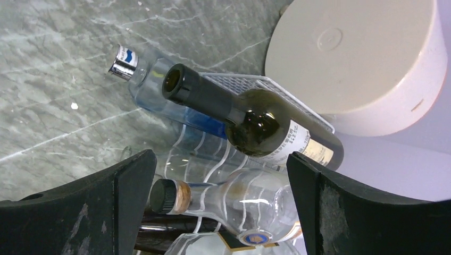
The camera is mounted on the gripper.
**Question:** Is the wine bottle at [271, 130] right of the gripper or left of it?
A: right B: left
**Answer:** A

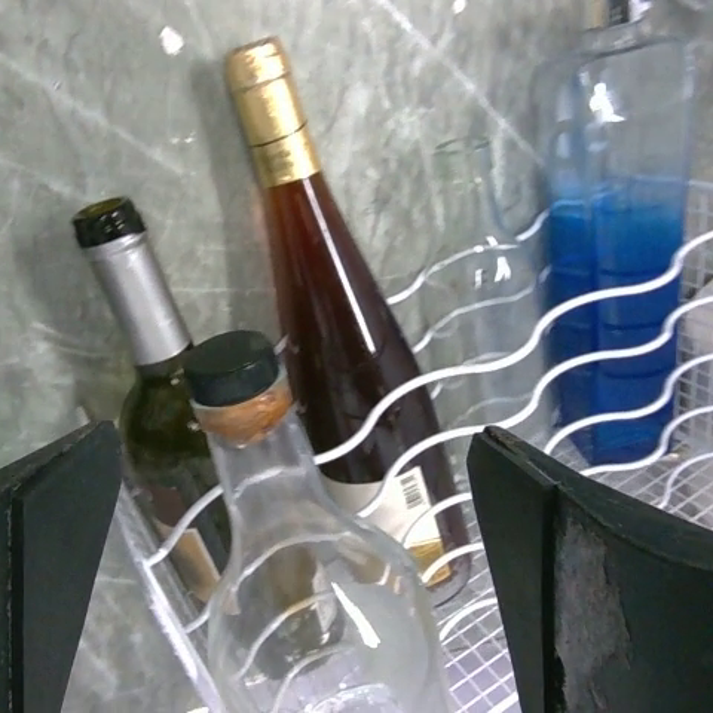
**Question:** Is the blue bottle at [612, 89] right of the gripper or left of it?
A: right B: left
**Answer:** A

